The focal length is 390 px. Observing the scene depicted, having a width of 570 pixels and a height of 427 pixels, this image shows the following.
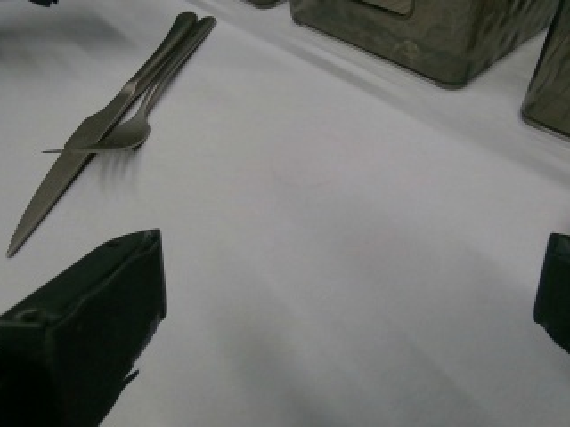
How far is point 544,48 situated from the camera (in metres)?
0.164

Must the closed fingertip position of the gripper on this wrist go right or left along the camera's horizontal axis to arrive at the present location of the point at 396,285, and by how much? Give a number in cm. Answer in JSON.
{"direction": "right", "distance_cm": 2.4}

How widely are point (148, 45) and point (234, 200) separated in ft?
0.609

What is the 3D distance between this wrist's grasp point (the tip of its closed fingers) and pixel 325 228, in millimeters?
49

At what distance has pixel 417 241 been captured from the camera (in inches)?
5.86

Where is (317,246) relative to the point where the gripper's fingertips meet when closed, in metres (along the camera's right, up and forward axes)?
(-0.003, -0.007, 0.044)

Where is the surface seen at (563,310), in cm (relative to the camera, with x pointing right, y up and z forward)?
(5.7, -2.0, 7.5)

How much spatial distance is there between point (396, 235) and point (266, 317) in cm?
6.0

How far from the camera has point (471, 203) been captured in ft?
0.511

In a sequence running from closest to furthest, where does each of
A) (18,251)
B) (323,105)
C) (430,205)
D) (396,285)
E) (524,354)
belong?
(524,354)
(396,285)
(430,205)
(18,251)
(323,105)

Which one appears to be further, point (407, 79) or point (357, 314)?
point (407, 79)

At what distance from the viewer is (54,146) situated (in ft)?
0.753

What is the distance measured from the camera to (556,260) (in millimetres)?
76

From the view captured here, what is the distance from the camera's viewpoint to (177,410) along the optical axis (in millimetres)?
124

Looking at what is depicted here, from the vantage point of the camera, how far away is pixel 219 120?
22.2 centimetres

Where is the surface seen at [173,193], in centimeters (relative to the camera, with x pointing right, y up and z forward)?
(-5.3, 1.0, 18.9)

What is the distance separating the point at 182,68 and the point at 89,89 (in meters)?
0.063

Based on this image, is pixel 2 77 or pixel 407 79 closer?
pixel 407 79

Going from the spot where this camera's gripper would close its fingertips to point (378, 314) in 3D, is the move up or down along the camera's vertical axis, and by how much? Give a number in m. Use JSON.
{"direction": "down", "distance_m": 0.028}

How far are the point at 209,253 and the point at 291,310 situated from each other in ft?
0.146

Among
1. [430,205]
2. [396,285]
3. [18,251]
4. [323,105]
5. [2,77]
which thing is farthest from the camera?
[2,77]

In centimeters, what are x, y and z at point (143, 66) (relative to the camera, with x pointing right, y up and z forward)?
(-9.6, 10.0, 26.9)

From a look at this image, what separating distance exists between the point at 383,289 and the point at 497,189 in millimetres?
68

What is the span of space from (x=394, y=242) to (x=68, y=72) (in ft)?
0.877

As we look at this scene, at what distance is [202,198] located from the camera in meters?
0.184

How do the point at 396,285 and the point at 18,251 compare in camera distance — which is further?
the point at 18,251

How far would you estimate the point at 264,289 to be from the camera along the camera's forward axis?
14.7cm
